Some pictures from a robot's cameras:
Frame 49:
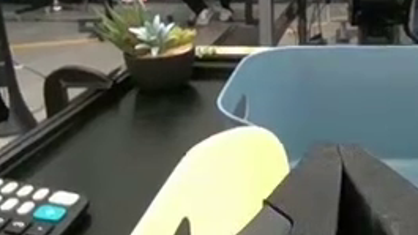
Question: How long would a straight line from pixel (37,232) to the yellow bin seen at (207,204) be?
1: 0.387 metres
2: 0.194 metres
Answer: 2

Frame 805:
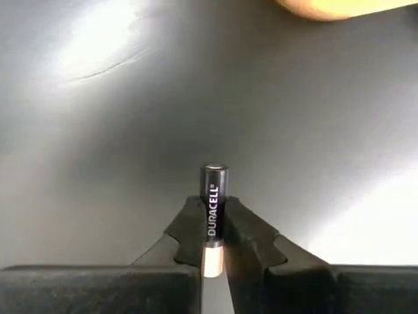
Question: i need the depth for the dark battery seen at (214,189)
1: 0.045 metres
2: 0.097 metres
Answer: 2

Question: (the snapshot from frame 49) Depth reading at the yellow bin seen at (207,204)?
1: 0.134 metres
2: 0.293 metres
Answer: 2

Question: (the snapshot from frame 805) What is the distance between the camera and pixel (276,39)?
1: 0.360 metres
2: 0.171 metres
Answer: 2

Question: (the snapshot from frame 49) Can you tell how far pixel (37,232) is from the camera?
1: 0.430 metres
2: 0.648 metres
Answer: 1

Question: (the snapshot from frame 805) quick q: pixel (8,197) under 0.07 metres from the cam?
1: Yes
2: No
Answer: 2

